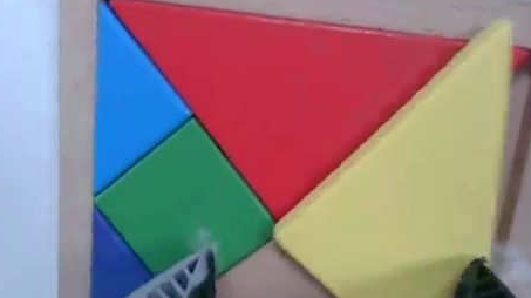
**How wide do my fingers need to spread to hold the green square?**
34mm

**Please tell me the depth of the red triangle seen at [281, 82] as seen from the camera.**
124mm

